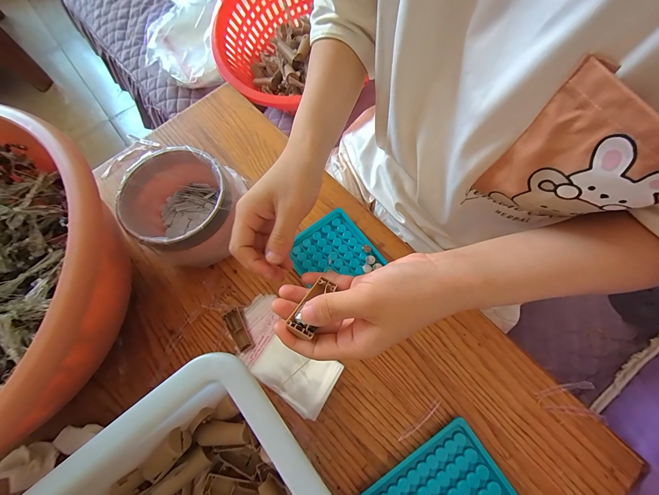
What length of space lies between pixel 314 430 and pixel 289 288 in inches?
6.72

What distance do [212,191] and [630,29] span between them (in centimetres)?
38.0

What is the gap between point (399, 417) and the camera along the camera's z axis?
0.299m

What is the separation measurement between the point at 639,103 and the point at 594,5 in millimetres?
50

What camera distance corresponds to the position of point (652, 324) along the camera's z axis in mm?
401

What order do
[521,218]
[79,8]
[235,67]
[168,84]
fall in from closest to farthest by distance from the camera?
[521,218], [235,67], [168,84], [79,8]

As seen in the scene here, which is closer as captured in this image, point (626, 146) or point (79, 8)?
point (626, 146)

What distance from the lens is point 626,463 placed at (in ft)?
0.912

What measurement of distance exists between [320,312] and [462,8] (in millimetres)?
223

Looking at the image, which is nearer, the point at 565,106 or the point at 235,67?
the point at 565,106

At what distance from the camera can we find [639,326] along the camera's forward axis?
40.7 centimetres

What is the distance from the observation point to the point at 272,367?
0.393 meters

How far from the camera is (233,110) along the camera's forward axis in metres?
0.448

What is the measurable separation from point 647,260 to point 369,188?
0.262m

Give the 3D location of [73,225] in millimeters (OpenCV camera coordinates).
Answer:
(-202, -17, 228)

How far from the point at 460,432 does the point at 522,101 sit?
0.292 m

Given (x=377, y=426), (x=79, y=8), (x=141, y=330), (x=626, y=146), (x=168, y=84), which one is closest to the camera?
(x=626, y=146)

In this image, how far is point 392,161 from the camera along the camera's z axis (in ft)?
1.193

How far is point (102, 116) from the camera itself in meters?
1.159

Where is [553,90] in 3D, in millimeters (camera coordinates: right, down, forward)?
(129, -90, 167)

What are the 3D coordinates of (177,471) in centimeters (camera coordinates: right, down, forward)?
(-12.8, 18.8, 24.3)

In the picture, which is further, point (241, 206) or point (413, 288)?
point (241, 206)

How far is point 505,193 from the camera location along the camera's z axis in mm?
223
